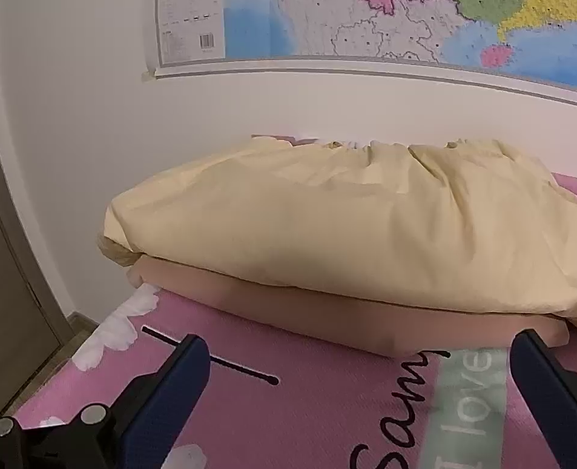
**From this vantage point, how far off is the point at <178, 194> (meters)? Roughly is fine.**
0.37 m

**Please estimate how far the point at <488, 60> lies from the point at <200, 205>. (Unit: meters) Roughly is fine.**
0.35 m

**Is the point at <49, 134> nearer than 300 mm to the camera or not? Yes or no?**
no

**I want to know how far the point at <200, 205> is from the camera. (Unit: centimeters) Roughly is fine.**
32 cm

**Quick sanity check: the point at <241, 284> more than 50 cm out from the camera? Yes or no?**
no

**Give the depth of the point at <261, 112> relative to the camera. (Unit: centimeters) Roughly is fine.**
51 cm

